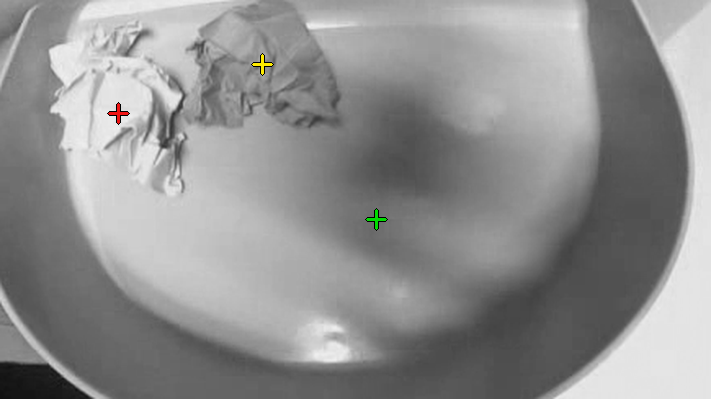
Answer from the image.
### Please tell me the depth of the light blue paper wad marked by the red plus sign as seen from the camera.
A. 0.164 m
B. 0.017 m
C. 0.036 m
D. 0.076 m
A. 0.164 m

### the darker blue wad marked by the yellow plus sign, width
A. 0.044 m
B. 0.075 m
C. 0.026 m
A. 0.044 m

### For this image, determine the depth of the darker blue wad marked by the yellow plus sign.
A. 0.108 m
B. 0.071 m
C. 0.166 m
C. 0.166 m

